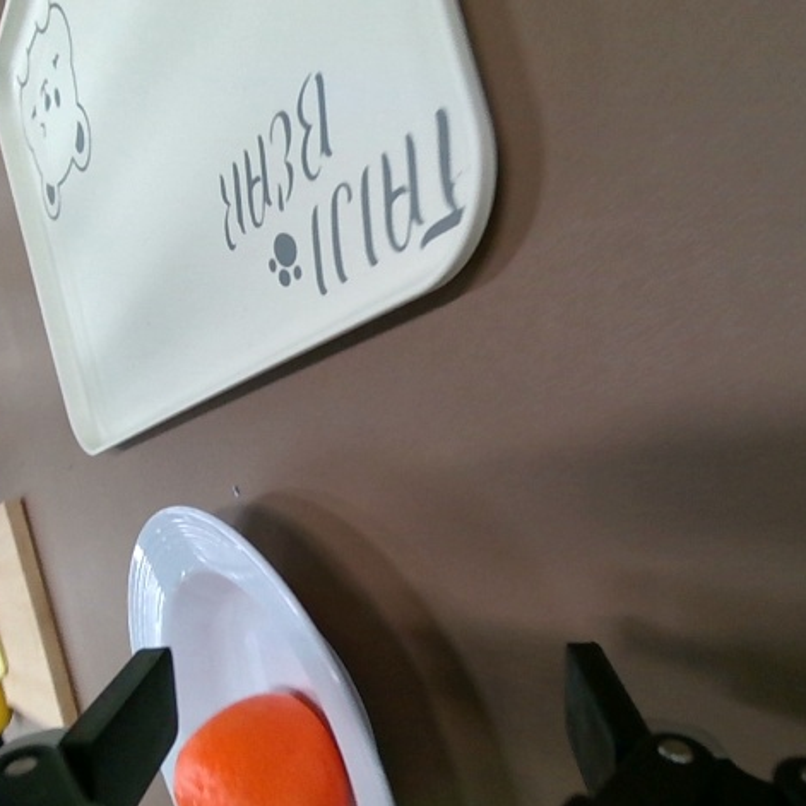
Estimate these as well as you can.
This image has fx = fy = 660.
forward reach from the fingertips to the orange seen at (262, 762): 72 mm
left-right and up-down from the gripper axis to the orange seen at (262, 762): left: 46 mm, down: 78 mm
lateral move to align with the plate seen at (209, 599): left: 85 mm
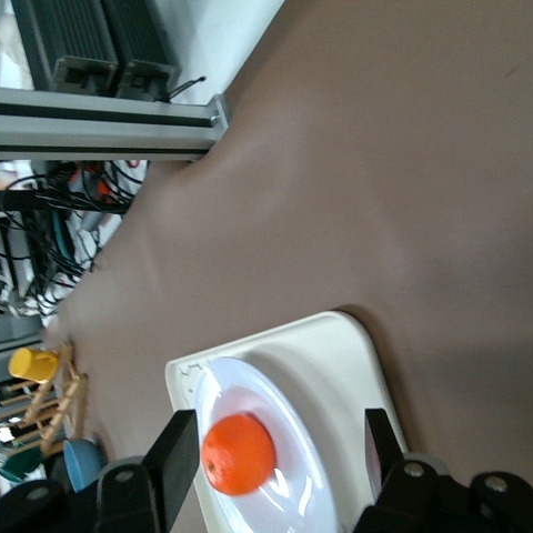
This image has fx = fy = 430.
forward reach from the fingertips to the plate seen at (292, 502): 242 mm
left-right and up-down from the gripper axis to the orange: left: 54 mm, down: 149 mm
